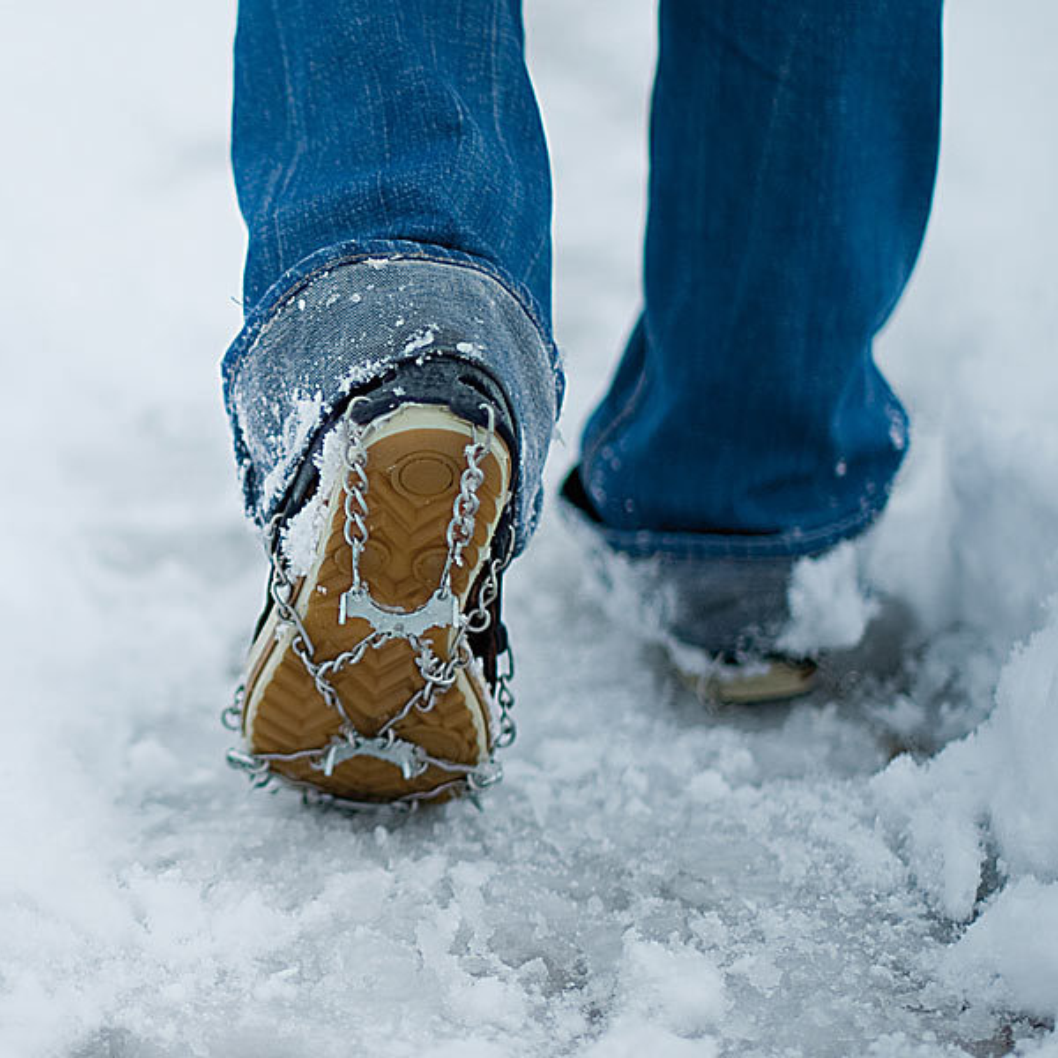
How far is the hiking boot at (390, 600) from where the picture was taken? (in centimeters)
I'd estimate 86.0cm.
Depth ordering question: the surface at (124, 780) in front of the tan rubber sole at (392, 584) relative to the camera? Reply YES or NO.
NO
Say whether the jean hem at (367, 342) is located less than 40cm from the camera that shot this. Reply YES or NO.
NO
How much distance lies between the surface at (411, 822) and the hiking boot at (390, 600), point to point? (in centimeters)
~16.2cm
